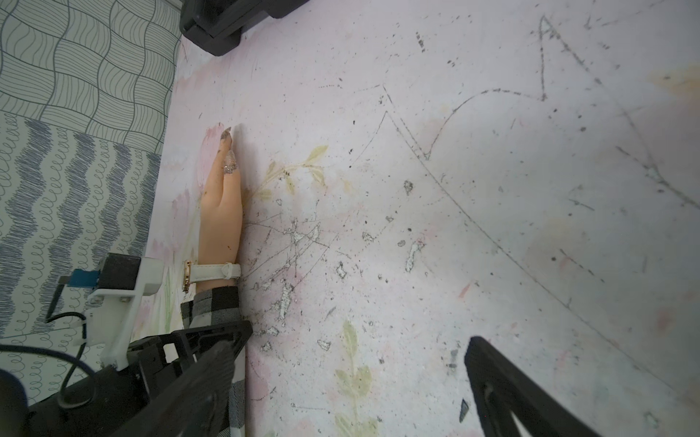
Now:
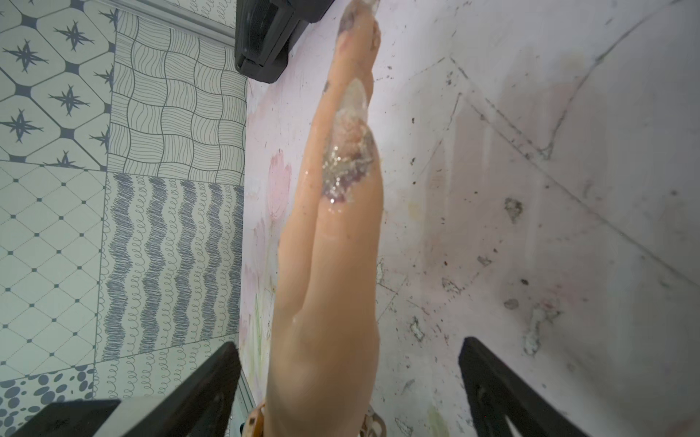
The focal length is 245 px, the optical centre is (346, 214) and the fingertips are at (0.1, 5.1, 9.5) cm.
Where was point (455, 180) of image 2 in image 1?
[377, 167]
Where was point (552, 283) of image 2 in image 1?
[422, 228]
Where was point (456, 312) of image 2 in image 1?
[369, 254]
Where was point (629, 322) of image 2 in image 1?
[452, 245]
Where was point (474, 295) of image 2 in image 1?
[381, 241]
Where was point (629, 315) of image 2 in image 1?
[452, 241]
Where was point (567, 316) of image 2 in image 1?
[427, 246]
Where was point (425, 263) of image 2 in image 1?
[352, 223]
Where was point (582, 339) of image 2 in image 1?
[432, 257]
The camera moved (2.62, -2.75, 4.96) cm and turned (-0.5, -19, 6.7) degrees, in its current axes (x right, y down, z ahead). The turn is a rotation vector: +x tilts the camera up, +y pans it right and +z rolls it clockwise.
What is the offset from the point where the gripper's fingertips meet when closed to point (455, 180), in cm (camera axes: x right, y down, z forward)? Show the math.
Match in image 1: (377, 167)
Lens distortion: small, but non-square pixels can throw off triangulation
Depth by eye ≈ 13.6 cm
Right of the camera ≈ 6.0 cm
Down from the camera ≈ -1.7 cm
Offset = (right, down, depth) - fingertips = (6.0, -1.7, 13.6) - (0.1, 5.1, 9.5) = (5.9, -6.8, 4.1) cm
Between the fingers? no
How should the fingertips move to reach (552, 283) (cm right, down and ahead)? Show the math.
Match in image 1: (422, 228)
Lens distortion: small
Without the rotation = (422, 228) rotated by (0.5, 19, -6.7) degrees = (527, 212)
Disparity in y = 212 - 283 = -71 px
Pixels from centre = 212 - 214 = -2 px
Depth = (focal length × move down - pixels from centre × move ahead) / disparity = (245 × (-2.75) - (-2) × 4.96) / (-71) = (-673.75 - (-9.92)) / (-71) = -663.83 / (-71) = 9.3 cm
Right of the camera = (x - centre x) × depth / focal length = (552 - 346) × 9.3 / 245 = 7.8 cm
Down from the camera = (y - centre y) × depth / focal length = (283 - 214) × 9.3 / 245 = 2.6 cm
Offset = (right, down, depth) - fingertips = (7.8, 2.6, 9.3) - (0.1, 5.1, 9.5) = (7.7, -2.5, -0.2) cm
Between the fingers? no
